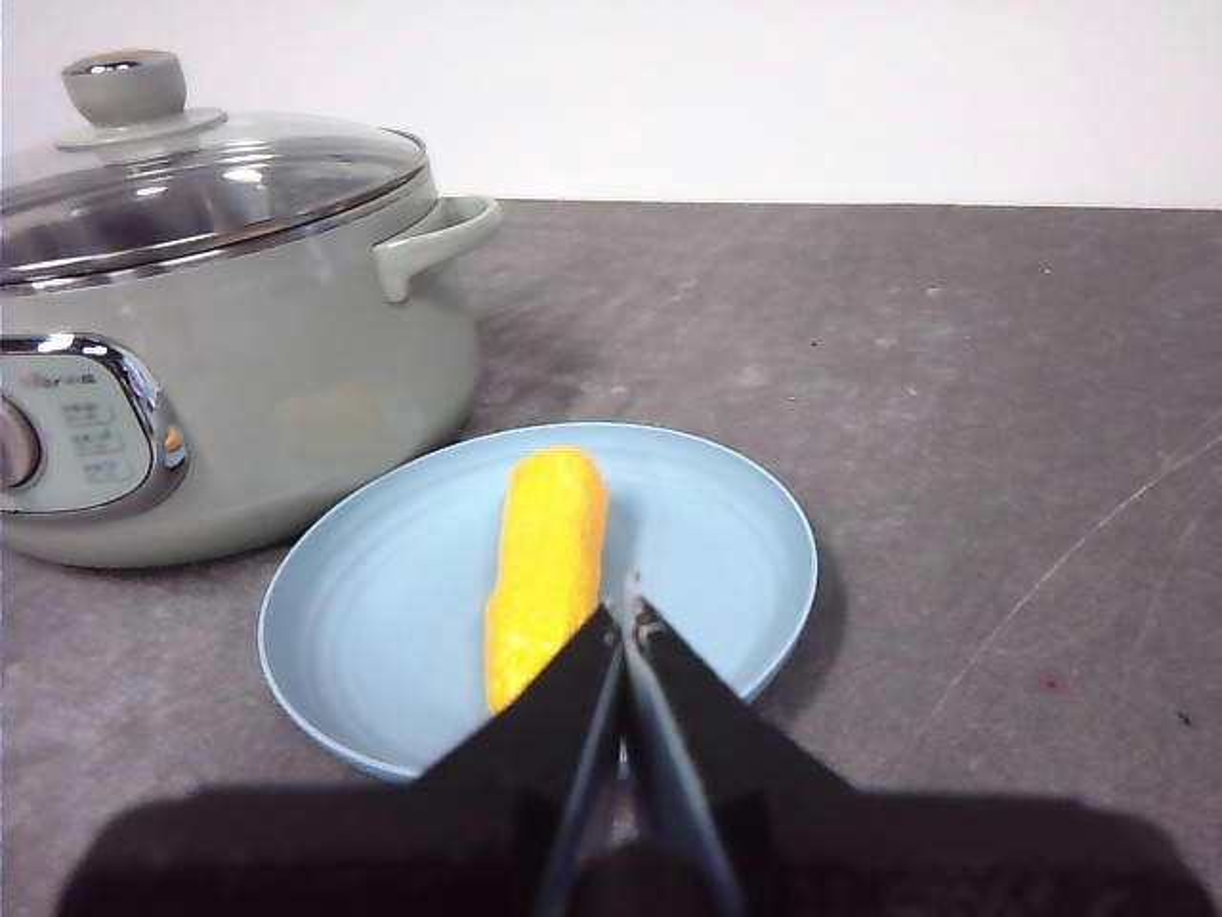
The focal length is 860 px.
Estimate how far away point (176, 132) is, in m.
0.365
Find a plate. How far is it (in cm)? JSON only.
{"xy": [726, 526], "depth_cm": 35.7}
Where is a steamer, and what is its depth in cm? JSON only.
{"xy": [251, 365], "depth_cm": 32.6}
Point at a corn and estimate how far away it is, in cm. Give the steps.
Pixel: (545, 570)
Edge pixels: (494, 573), (598, 592)
Size in the image = √((598 - 494)² + (592 - 573)²) = 106 px
Actual size ≈ 3.8 cm
Distance = focal length × actual size / size in the image = 860 × 3.8 / 106 = 30.8 cm
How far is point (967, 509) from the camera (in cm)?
36.2
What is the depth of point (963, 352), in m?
0.484
